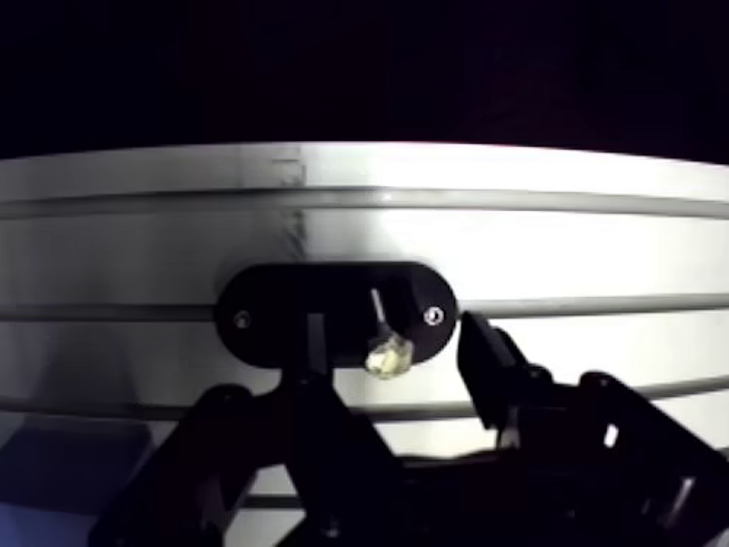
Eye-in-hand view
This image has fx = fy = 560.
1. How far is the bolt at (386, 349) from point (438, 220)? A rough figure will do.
~7 centimetres
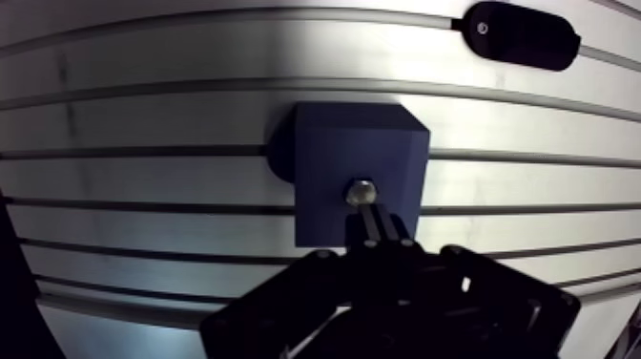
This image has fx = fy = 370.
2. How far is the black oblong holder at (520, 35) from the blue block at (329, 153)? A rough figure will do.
~16 centimetres
